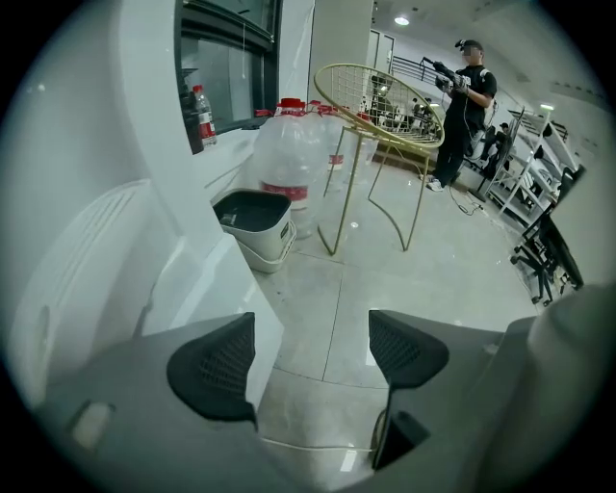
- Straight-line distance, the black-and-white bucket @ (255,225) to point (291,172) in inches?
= 8
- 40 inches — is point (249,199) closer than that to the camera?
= Yes
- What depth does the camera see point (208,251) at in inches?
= 3
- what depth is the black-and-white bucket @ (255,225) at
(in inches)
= 18
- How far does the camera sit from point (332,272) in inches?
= 21
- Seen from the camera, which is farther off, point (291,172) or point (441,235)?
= point (441,235)
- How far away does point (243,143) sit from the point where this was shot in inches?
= 19
